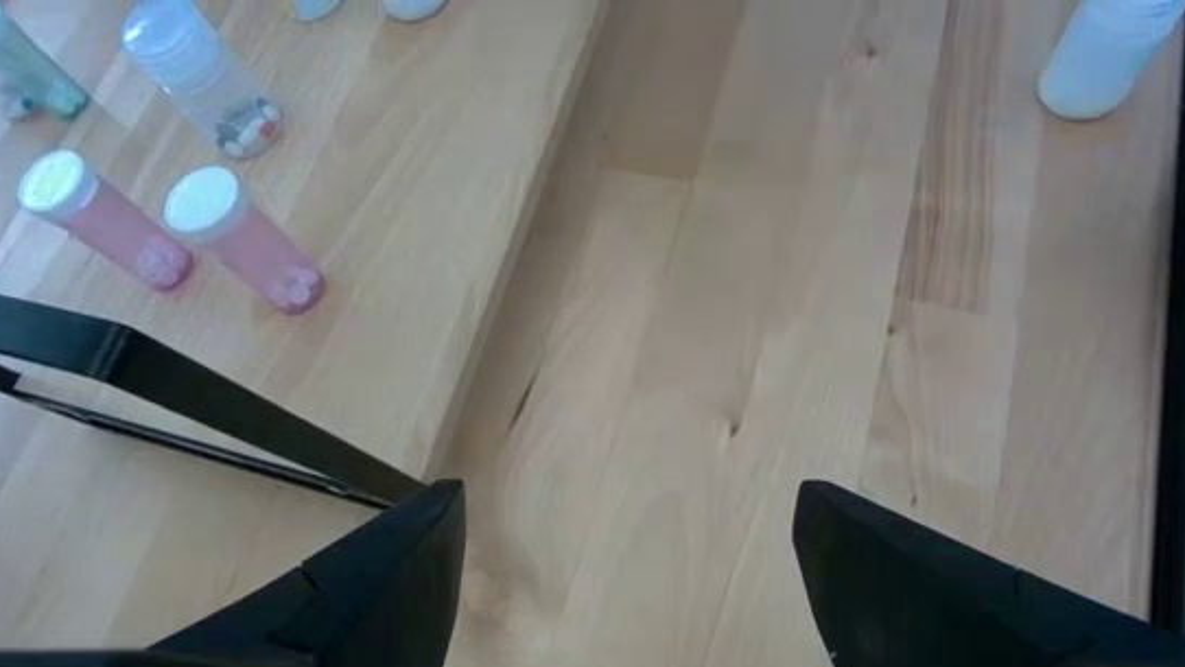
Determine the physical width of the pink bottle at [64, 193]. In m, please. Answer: Maybe 0.023 metres.
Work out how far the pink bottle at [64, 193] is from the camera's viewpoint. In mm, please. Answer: About 249 millimetres.
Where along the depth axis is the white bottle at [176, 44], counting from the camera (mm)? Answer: The white bottle at [176, 44] sits about 273 millimetres away.
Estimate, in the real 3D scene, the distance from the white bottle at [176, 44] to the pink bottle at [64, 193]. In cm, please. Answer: Somewhere around 7.4 centimetres.
